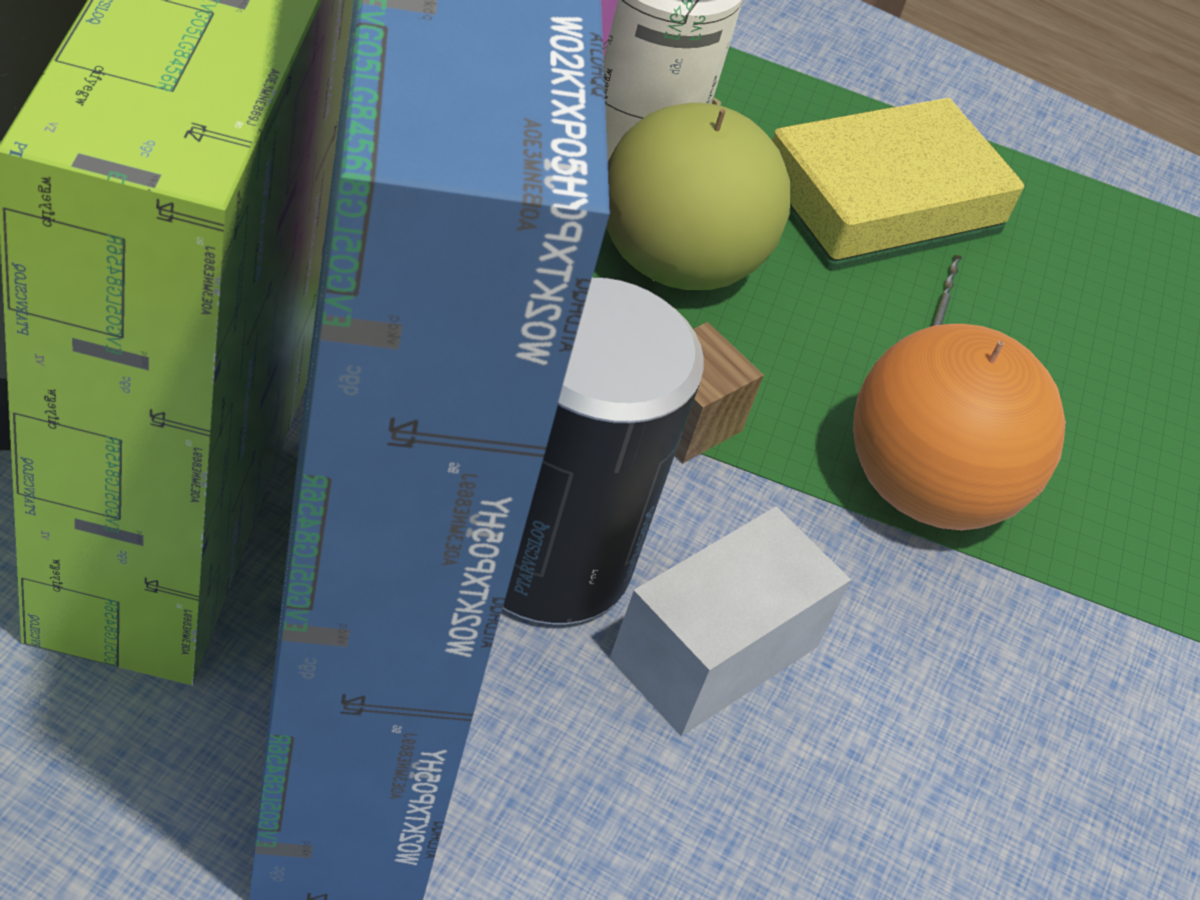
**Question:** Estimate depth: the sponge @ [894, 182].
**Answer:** The camera is 86.0 centimetres from the sponge @ [894, 182].

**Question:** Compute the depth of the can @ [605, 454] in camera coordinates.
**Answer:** Estimated at 62.1 centimetres.

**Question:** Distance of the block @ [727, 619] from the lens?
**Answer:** Its depth is about 66.1 centimetres.

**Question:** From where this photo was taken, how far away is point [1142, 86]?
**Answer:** I'd estimate 270.4 centimetres.

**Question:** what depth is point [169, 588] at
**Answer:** It's about 61.0 centimetres away.

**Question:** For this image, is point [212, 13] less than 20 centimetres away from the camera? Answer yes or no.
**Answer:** no

